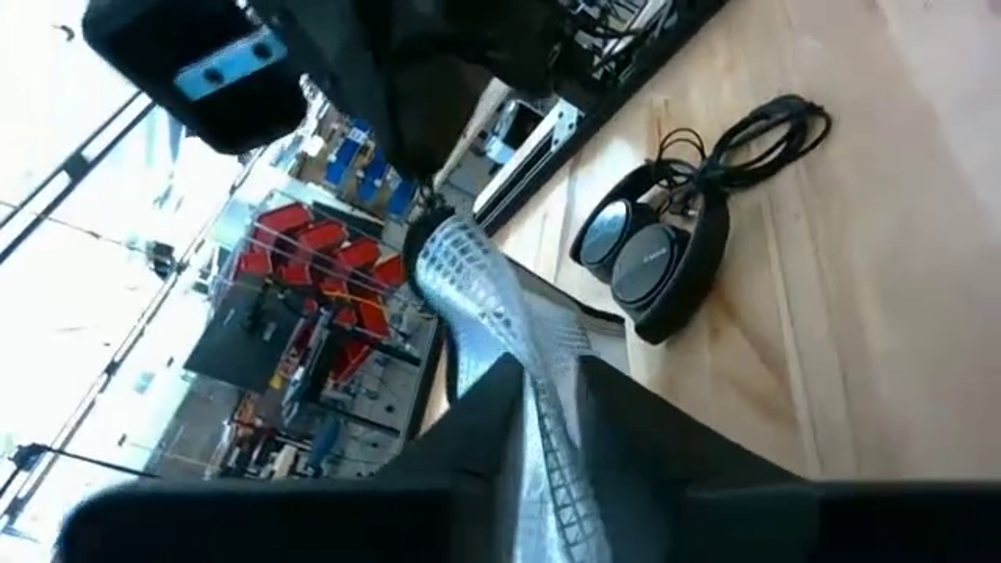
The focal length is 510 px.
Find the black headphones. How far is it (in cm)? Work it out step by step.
Position in the image: (654, 258)
Edge pixels: (615, 301), (757, 108)
Span in pixels = √((757 - 615)² + (301 - 108)²) = 240 px
Physical span ≈ 16.4 cm
Depth = focal length · physical span / span in pixels = 510 · 16.4 / 240 = 34.9 cm
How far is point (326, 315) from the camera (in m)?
3.02
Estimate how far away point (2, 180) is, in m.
2.35
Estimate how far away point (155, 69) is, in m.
0.17
